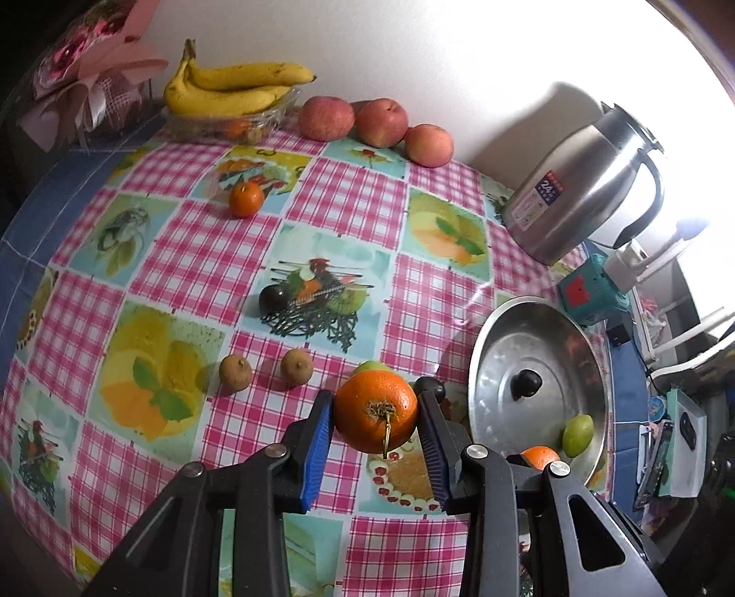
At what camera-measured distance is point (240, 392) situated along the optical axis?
195 millimetres

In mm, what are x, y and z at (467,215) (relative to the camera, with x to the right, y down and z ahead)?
(129, -147, 349)

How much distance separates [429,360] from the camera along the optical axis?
0.250 meters

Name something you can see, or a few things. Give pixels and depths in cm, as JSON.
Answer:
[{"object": "steel kettle", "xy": [584, 184], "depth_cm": 24.8}, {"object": "orange", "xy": [375, 411], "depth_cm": 10.3}, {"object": "small tangerine", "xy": [246, 199], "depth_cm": 23.3}]

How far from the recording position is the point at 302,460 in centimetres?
7.4

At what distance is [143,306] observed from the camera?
0.191 metres

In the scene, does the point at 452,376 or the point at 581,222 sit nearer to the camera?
the point at 452,376

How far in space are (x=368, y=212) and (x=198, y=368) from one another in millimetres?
232

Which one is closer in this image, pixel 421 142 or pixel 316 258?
pixel 316 258

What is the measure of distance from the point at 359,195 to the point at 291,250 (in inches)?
4.31

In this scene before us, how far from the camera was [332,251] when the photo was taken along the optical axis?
26.7 cm

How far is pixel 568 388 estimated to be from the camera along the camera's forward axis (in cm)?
28.6

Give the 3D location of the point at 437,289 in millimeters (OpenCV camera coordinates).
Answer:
(67, -35, 284)

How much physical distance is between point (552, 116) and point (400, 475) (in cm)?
53.6

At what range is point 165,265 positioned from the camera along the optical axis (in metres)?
0.211

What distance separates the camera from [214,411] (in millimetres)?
183

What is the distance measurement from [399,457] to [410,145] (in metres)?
0.393

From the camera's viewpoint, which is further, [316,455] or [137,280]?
[137,280]
